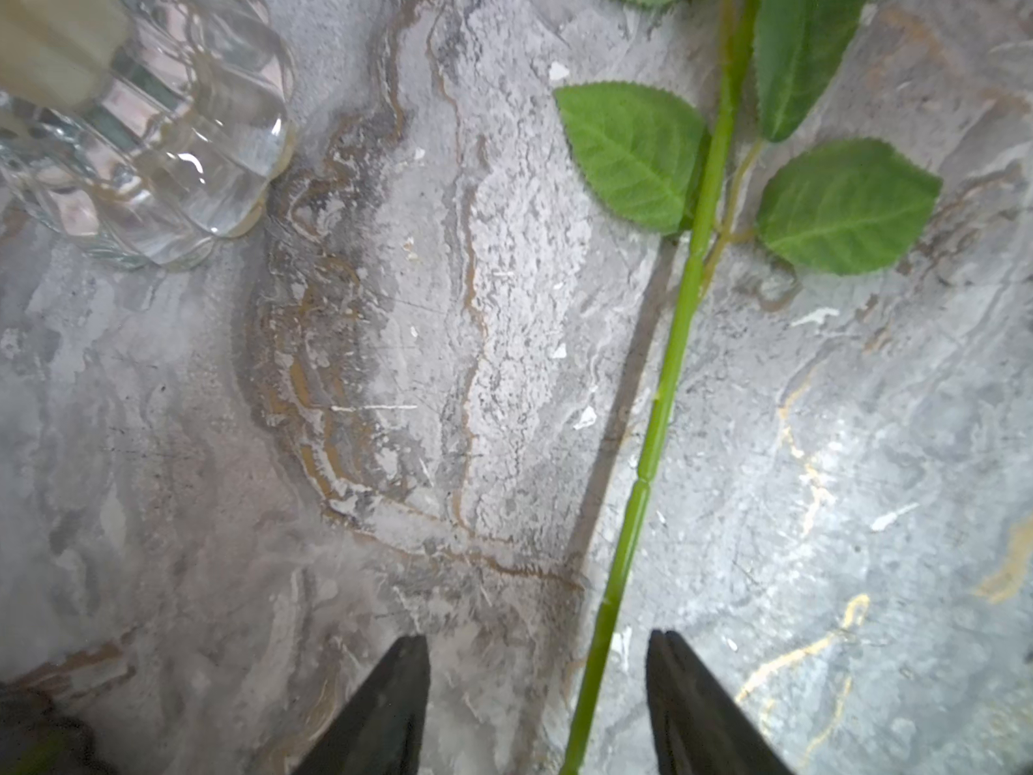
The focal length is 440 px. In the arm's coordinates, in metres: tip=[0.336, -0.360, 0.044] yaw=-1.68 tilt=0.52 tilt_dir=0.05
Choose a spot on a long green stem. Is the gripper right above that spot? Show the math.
Long green stem: pixel (737, 28)
Going straight down, the gripper lands at: (547, 593)
Offset right in the picture ≈ 0.054 m
Offset up in the picture ≈ 0.150 m
Picture right, in the arm's axes = (cos(yaw), sin(yaw)) = (cos(-1.68), sin(-1.68)) = (-0.109, -0.994)
Picture up, in the arm's axes = (-sin(yaw), cos(yaw)) = (0.994, -0.109)
Move = offset right × picture right + offset up × picture up = 0.054 × (-0.109, -0.994) + 0.150 × (0.994, -0.109) = (0.143, -0.070) m
Goal = tip + move = (0.336, -0.360) + (0.143, -0.070) = (0.479, -0.430) m
Length of the move = √(0.143² + (-0.070)²) = 0.159 m
Lined up (within 0.02 m)? 0.159 ≥ 0.02, so no
